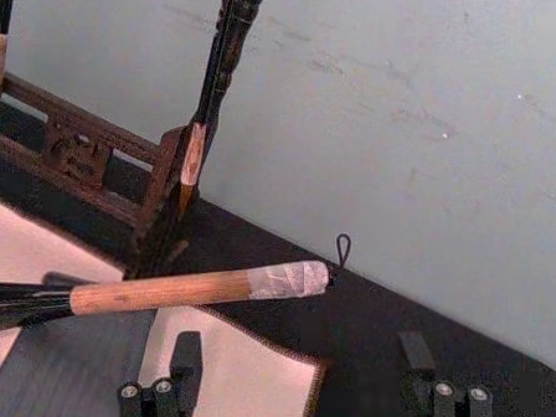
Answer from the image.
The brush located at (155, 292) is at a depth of 0.214 metres.
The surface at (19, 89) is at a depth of 0.312 metres.
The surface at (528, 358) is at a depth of 0.448 metres.
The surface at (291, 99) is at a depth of 0.437 metres.
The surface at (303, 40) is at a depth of 0.415 metres.
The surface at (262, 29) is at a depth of 0.420 metres.
